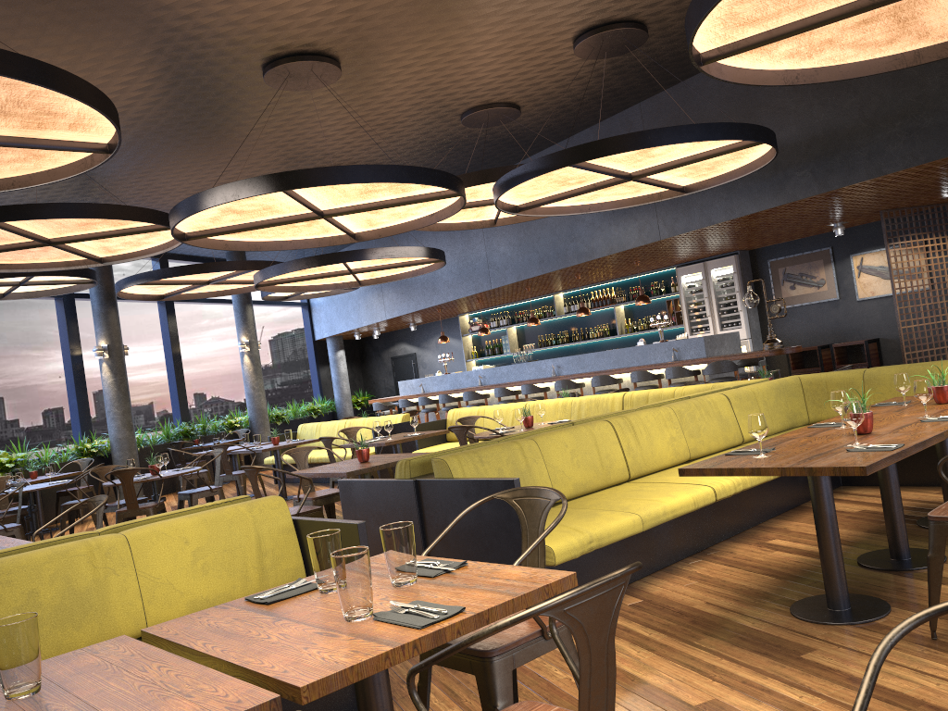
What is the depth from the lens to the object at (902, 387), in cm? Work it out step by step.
Opposite edges: (894, 374), (907, 404)
True size across the line of sight ≈ 20.3 cm
Apparent size = √((907 - 894)² + (404 - 374)²) = 33 px
Focal length ≈ 820 px
Distance = focal length · true size / apparent size = 820 · 20.3 / 33 = 504.4 cm
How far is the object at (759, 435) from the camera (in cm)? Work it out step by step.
Opposite edges: (756, 413), (763, 458)
True size across the line of sight ≈ 21.9 cm
Apparent size = √((763 - 756)² + (458 - 413)²) = 46 px
Distance = focal length · true size / apparent size = 820 · 21.9 / 46 = 390.4 cm
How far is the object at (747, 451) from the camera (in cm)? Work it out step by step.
Opposite edges: (727, 452), (772, 451)
True size across the line of sight ≈ 23.0 cm
Apparent size = √((772 - 727)² + (452 - 451)²) = 45 px
Distance = focal length · true size / apparent size = 820 · 23.0 / 45 = 419.1 cm
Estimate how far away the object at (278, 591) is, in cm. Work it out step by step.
Opposite edges: (250, 601), (315, 580)
True size across the line of sight ≈ 21.3 cm
Apparent size = √((315 - 250)² + (601 - 580)²) = 68 px
Distance = focal length · true size / apparent size = 820 · 21.3 / 68 = 256.9 cm
